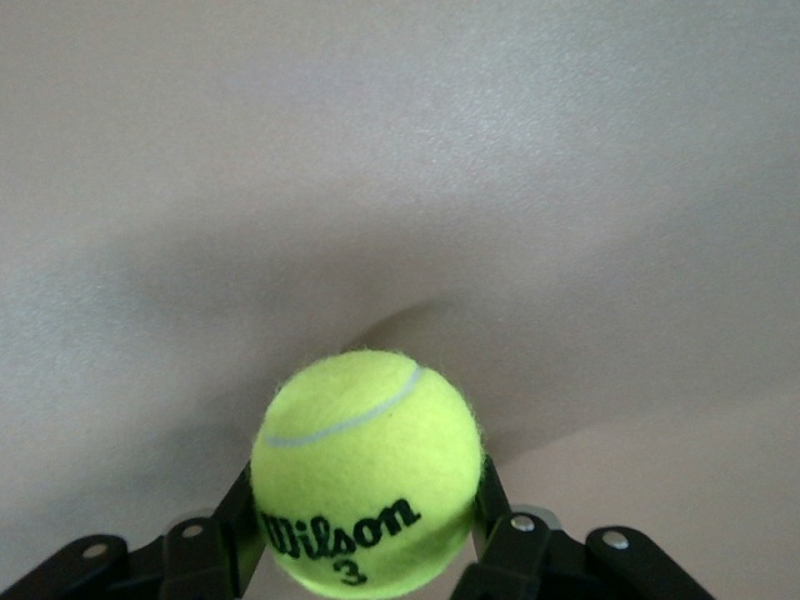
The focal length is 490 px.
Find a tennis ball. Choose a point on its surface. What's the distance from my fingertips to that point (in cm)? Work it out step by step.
Where the fingertips would meet: at (370, 478), depth ≈ 16.4 cm
Tennis ball: at (368, 456), depth ≈ 11.4 cm
Ahead = object depth − fingertip depth = 11.4 − 16.4 = -5.0 cm
Right of the fingertips ≈ 0.3 cm
Down from the fingertips ≈ -2.3 cm
Total distance = √(ahead² + right² + down²) = √((-5.0)² + 0.3² + (-2.3)²) = 5.5 cm
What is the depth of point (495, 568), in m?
0.092
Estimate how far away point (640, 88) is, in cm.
15.3
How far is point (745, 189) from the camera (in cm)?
16.1
